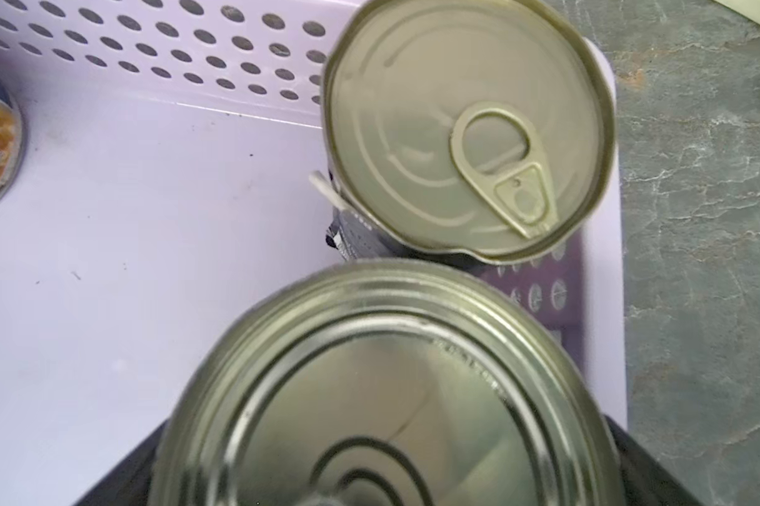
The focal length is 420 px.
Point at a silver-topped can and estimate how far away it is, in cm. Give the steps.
Position in the image: (472, 117)
Edges: (324, 126), (613, 112)
Size in the image = √((613 - 324)² + (126 - 112)²) = 289 px
Real size ≈ 7.2 cm
Depth = focal length · real size / size in the image = 420 · 7.2 / 289 = 10.5 cm
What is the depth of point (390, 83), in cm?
10.4
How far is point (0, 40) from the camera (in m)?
0.19
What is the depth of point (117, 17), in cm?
17.1
